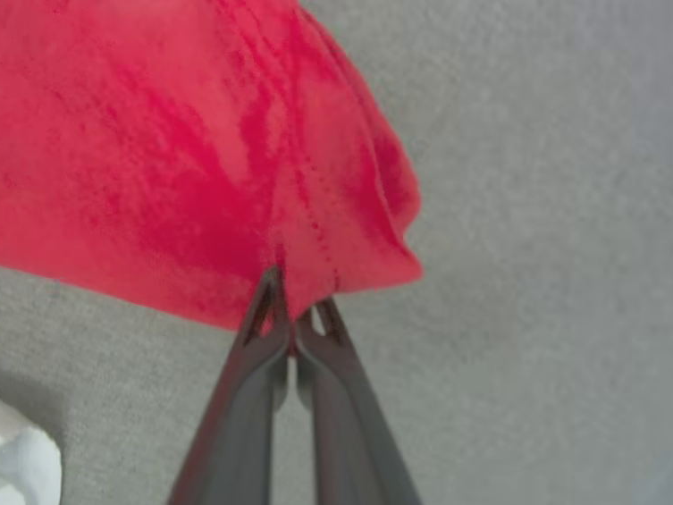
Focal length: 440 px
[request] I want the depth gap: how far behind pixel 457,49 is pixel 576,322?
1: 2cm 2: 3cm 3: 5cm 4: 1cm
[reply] 3
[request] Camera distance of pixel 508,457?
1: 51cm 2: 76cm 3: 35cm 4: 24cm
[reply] 4
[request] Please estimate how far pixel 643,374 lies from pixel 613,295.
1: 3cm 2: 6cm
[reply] 2
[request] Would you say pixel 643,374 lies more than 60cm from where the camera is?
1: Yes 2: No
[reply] 2
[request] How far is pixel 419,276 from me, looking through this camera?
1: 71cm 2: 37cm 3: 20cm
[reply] 3
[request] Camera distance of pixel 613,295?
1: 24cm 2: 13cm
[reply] 1
